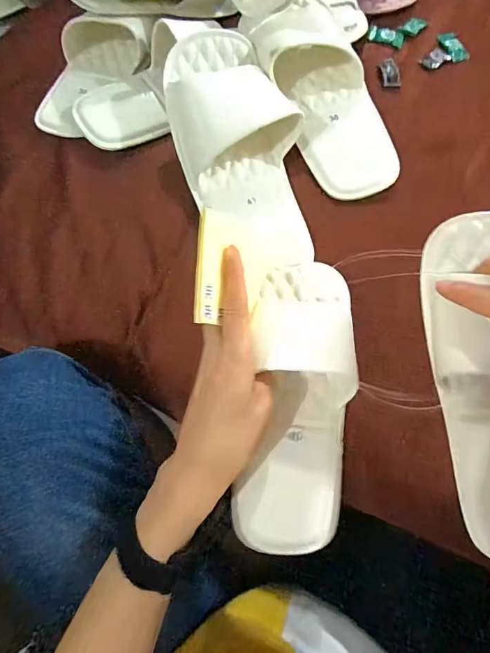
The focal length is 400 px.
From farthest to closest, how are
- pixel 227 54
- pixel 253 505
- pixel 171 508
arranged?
pixel 227 54 > pixel 253 505 > pixel 171 508

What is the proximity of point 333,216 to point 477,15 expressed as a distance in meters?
0.383

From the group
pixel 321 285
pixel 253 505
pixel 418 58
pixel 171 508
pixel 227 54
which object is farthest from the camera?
pixel 418 58

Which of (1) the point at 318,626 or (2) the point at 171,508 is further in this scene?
(1) the point at 318,626

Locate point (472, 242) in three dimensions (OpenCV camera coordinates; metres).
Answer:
(0.161, -0.060, 0.279)

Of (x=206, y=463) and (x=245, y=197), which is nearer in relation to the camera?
(x=206, y=463)

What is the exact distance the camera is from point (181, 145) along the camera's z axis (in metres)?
0.385

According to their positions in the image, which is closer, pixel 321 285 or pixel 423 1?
pixel 321 285

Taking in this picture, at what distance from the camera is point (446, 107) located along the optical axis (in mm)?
450

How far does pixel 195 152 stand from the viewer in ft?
1.264

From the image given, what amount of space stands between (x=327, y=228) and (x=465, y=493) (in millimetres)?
247

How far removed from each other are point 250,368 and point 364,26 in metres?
0.466

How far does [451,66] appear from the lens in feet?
1.535

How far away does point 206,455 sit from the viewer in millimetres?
269

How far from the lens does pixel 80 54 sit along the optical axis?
1.504 ft

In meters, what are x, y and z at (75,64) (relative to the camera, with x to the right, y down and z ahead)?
(-0.198, -0.307, 0.453)

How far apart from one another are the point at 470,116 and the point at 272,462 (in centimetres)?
44.0

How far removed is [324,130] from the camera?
16.31 inches

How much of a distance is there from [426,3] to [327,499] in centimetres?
61.9

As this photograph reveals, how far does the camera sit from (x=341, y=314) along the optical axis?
1.125 ft

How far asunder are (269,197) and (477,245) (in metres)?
0.195

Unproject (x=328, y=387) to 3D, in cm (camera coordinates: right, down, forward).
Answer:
(6.9, 5.0, 33.1)

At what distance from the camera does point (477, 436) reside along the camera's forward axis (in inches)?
10.80
